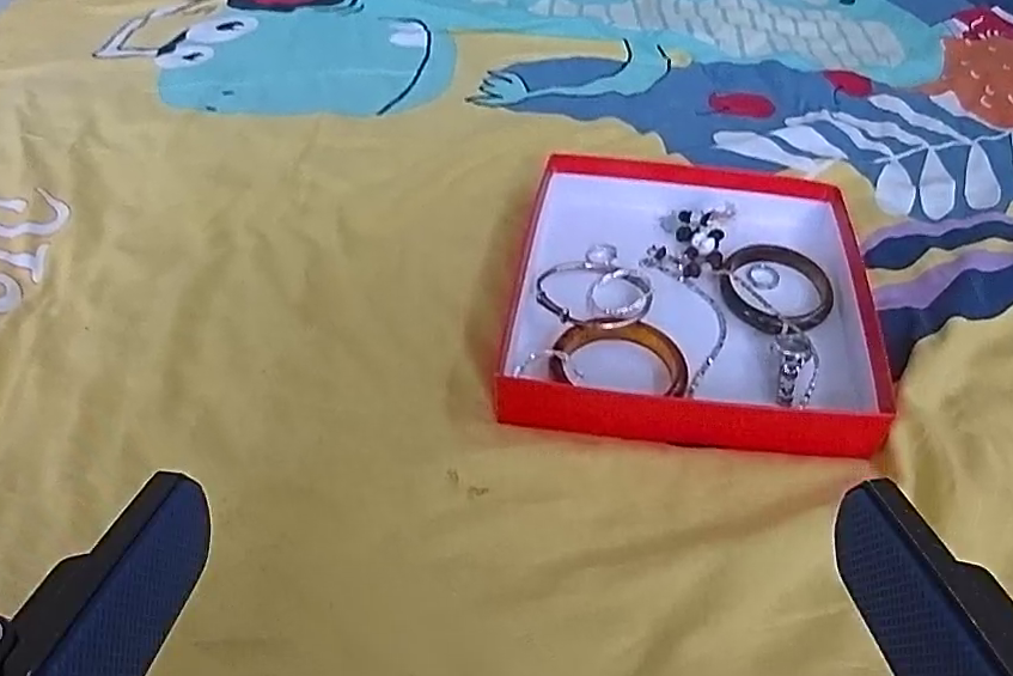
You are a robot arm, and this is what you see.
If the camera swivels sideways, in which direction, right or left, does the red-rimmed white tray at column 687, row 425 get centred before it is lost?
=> right
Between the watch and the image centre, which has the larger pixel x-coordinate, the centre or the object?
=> the object
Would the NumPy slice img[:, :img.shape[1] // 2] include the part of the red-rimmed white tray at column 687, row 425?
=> no
